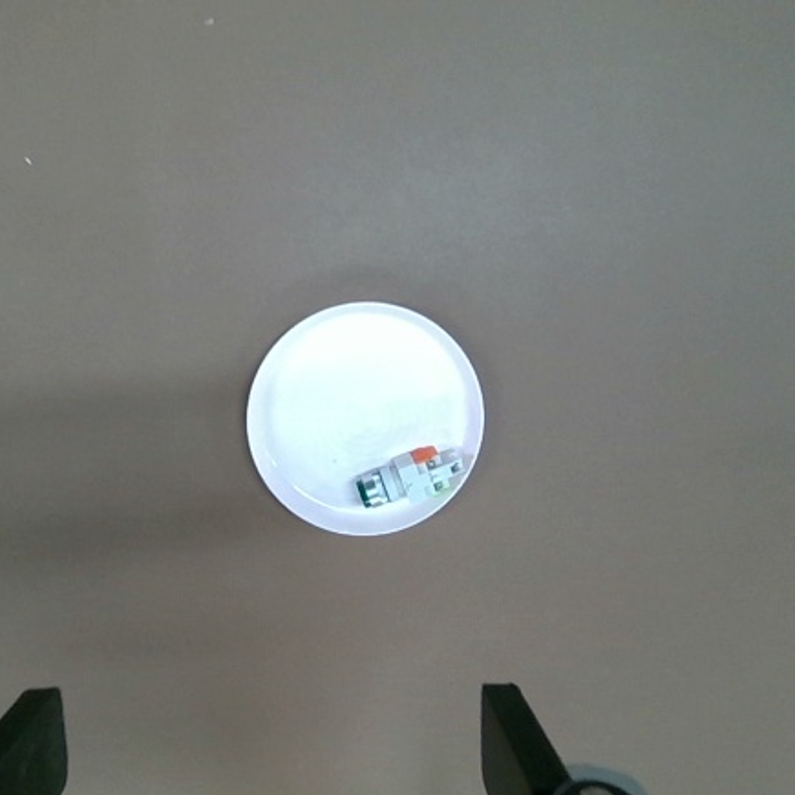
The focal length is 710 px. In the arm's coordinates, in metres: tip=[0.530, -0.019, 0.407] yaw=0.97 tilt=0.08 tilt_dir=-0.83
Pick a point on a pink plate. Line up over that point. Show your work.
Pink plate: at (335, 393)
Spot straight below the gripper: (311, 415)
Gap right in the image ~ 0.020 m
Gap up in the image ~ 0.017 m
Image right, in the arm's axes = (cos(yaw), sin(yaw)) = (cos(0.97), sin(0.97)) = (0.565, 0.825)
Image up, in the arm's axes = (-sin(yaw), cos(yaw)) = (-0.825, 0.565)
Move = gap right * image right + gap up * image up = 0.020 * (0.565, 0.825) + 0.017 * (-0.825, 0.565) = (-0.003, 0.026) m
Target = tip + move = (0.530, -0.019) + (-0.003, 0.026) = (0.527, 0.007) m
Length of the move = sqrt((-0.003)**2 + 0.026**2) = 0.026 m
Lined up before the move (within 0.02 m)? 0.026 >= 0.02, so no
